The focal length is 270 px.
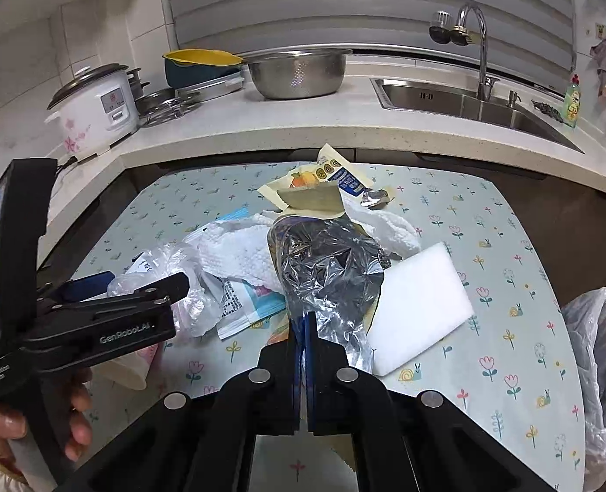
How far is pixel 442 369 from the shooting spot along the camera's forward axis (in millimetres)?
182

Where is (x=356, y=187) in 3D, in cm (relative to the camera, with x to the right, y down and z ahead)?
(6.8, -7.6, 33.9)

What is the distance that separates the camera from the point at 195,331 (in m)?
0.204

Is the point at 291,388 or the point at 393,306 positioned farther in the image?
the point at 393,306

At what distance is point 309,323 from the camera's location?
0.369 feet

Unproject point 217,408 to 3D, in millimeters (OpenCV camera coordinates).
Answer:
(-24, 45, 63)

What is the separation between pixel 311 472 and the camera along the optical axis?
5.47 inches

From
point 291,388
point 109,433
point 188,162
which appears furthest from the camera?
point 188,162

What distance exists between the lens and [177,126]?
54.3cm

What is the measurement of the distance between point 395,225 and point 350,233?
123mm

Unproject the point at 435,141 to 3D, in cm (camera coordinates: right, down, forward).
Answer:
(21.7, -17.4, 38.5)

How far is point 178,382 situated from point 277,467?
11.2cm

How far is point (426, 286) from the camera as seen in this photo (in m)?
0.188

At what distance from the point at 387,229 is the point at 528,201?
1.438 ft

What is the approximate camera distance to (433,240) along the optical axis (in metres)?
0.288

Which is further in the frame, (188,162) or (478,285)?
(188,162)

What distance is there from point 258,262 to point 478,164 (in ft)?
1.366

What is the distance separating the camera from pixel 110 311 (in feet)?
0.336

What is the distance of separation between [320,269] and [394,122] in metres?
0.374

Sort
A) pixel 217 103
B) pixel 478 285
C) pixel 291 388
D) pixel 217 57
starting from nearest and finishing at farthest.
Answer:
pixel 291 388, pixel 478 285, pixel 217 103, pixel 217 57

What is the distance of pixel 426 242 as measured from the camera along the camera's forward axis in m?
0.288

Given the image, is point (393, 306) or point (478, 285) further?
point (478, 285)

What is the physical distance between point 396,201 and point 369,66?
0.698 m
